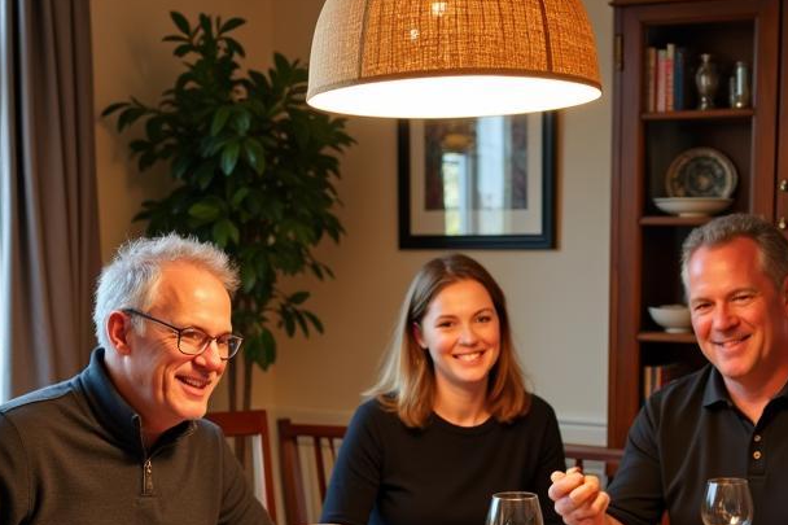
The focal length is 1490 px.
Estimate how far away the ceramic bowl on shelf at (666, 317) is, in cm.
453.5
